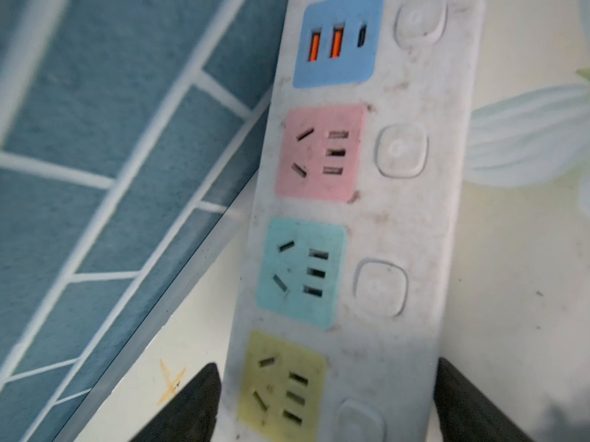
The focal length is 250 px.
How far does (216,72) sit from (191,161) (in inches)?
1.84

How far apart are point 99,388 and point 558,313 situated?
0.322 meters

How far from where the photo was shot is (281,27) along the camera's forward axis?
0.126m

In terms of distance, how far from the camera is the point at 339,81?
0.088 m

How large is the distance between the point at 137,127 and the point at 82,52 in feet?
0.096

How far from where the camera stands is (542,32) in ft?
0.292

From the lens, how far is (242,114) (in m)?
0.146

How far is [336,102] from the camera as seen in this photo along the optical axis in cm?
8.7

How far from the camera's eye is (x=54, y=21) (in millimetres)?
89

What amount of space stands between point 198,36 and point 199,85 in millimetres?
18

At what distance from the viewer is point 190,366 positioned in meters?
0.160

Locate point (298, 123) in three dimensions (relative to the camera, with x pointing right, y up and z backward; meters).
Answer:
(0.002, 0.033, -0.093)

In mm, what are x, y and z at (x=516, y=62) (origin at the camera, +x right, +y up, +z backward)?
(88, 59, -92)

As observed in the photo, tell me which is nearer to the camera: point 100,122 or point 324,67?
point 324,67

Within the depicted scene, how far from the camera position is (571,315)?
7.3cm

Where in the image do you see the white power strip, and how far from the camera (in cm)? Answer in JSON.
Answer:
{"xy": [403, 229], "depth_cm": 7.0}

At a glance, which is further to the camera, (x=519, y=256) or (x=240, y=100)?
(x=240, y=100)

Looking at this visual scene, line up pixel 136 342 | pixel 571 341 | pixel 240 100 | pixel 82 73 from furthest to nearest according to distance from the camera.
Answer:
pixel 136 342 > pixel 240 100 > pixel 82 73 > pixel 571 341
